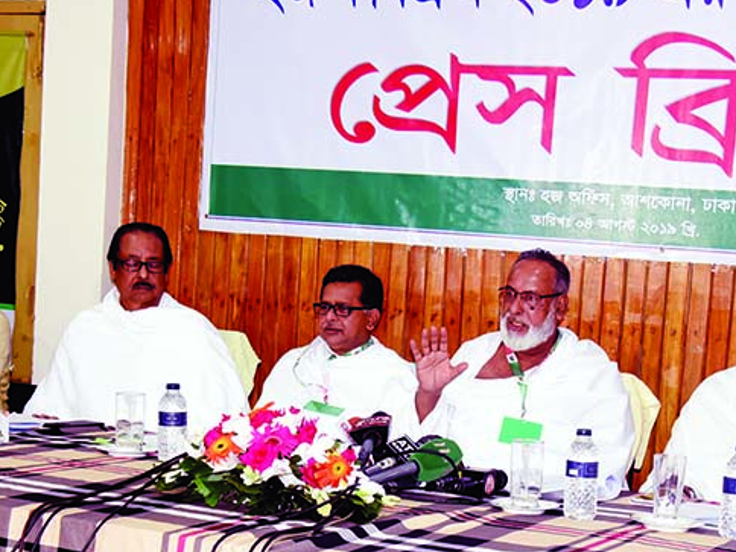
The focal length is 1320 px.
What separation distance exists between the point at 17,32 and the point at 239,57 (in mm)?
1091

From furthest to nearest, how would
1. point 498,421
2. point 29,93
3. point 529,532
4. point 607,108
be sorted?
point 29,93 → point 607,108 → point 498,421 → point 529,532

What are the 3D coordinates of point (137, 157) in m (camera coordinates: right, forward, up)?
(-1.03, 5.85, 0.53)

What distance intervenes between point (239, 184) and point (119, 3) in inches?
37.6

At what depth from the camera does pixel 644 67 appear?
497 cm

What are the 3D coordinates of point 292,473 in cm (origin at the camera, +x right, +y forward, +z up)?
(-17, 291, -44)

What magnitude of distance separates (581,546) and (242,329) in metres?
3.13

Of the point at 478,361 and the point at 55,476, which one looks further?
the point at 478,361

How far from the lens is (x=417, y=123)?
17.5 feet

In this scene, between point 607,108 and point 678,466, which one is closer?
point 678,466

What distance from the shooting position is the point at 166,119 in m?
5.81

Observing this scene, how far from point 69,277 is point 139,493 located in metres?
2.85

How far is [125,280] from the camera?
16.6 feet

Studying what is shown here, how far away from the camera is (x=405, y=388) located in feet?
15.9

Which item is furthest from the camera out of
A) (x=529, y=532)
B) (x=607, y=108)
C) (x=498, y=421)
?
(x=607, y=108)

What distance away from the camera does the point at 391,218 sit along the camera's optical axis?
540 cm

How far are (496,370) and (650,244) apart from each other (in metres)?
0.99

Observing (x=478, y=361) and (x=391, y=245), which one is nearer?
(x=478, y=361)

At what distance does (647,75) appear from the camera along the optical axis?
4971 millimetres

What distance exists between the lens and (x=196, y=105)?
575 centimetres

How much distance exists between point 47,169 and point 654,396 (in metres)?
2.78

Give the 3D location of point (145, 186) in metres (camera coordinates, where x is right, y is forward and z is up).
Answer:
(-0.99, 5.85, 0.40)

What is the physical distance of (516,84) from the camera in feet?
17.0
